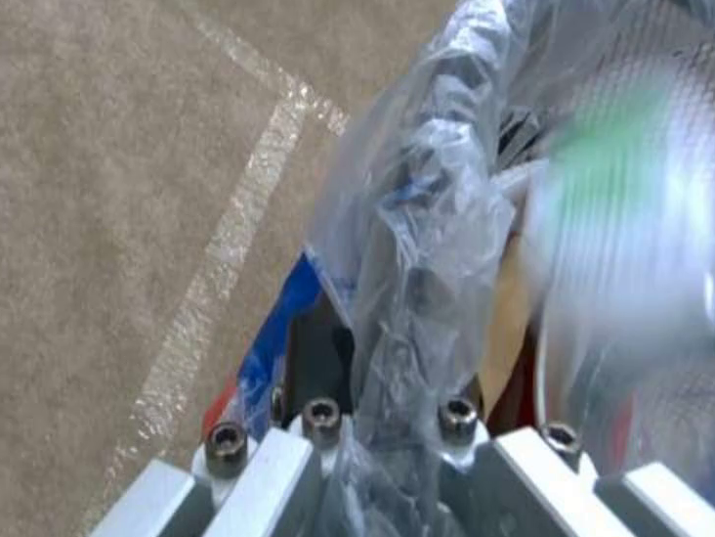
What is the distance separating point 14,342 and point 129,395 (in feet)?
0.351

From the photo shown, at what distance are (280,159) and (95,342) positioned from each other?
301 mm

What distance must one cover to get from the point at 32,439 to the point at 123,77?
36.2 centimetres

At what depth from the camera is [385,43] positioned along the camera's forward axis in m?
0.866

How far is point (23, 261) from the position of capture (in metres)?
0.432

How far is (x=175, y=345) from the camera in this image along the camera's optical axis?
0.463m

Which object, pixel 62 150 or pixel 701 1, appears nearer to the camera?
pixel 701 1

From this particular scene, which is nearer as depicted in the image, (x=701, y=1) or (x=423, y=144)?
(x=423, y=144)

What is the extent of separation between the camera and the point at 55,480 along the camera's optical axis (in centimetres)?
36.6

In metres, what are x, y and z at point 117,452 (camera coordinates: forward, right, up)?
(0.398, -0.214, -0.122)

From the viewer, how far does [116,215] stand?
0.497m

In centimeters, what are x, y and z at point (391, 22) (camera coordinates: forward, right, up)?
(90.5, 5.9, 34.1)

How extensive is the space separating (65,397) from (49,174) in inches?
7.79

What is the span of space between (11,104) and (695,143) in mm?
609

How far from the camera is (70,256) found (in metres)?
0.456

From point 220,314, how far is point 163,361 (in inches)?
2.86

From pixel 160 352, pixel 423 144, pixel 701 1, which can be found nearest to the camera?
pixel 423 144

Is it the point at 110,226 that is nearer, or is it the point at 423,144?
the point at 423,144

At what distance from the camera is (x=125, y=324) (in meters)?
0.450

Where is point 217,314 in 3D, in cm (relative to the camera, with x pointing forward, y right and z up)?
(49.8, -15.2, -3.7)

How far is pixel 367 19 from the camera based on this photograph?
879 mm

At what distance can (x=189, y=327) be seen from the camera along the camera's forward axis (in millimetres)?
478

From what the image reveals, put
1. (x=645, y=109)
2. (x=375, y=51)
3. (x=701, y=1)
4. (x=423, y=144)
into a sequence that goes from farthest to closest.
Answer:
(x=375, y=51)
(x=645, y=109)
(x=701, y=1)
(x=423, y=144)
